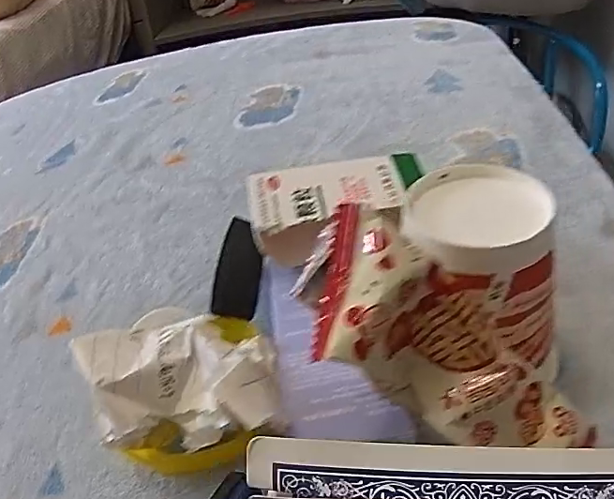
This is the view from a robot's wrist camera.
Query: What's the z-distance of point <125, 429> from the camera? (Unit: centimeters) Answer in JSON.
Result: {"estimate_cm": 17.3}
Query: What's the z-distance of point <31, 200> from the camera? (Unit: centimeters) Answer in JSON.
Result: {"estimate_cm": 44.2}
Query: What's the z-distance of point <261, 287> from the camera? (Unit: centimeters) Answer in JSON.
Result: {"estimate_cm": 25.7}
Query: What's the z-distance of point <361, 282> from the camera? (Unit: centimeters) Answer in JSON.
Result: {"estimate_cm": 16.2}
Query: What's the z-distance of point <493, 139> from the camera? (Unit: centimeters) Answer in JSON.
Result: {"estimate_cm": 38.7}
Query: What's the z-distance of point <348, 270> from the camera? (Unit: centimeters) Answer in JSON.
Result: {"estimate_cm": 16.6}
